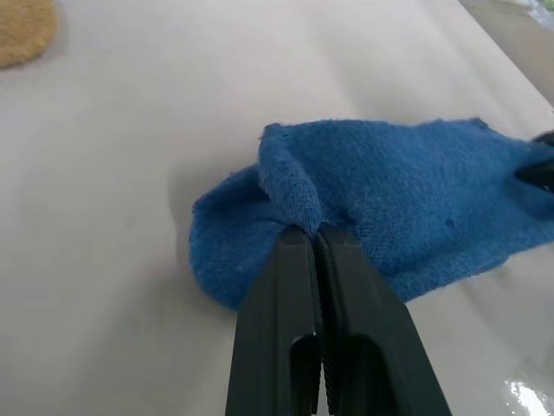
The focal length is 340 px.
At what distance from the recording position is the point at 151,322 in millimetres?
106

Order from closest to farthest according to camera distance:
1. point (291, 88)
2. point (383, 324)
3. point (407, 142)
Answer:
1. point (383, 324)
2. point (407, 142)
3. point (291, 88)

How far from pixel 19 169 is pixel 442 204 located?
0.15 meters

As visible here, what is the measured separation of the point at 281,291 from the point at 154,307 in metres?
0.06

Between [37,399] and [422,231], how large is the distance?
0.410 feet

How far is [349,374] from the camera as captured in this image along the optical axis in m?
0.06

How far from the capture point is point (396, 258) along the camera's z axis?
0.11 metres

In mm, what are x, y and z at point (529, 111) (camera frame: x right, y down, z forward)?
(221, -86, 295)

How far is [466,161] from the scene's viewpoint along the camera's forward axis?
5.71 inches

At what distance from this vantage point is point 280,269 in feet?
0.24

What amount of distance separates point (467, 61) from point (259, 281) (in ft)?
1.07

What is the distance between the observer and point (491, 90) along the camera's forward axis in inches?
11.34

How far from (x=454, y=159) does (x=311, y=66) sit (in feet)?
0.37

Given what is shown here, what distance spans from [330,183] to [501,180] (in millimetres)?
99

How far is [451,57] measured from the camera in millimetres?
294

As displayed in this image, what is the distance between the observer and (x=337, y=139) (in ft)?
0.38

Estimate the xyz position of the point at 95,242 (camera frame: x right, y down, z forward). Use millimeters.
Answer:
(-60, 11, 112)

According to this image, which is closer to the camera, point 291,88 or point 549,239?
point 549,239

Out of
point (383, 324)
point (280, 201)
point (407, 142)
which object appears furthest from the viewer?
point (407, 142)

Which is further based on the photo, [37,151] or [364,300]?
[37,151]

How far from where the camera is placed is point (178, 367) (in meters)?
0.10

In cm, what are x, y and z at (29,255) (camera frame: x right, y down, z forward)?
(-7.6, 1.4, 10.3)

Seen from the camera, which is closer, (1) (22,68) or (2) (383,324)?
(2) (383,324)
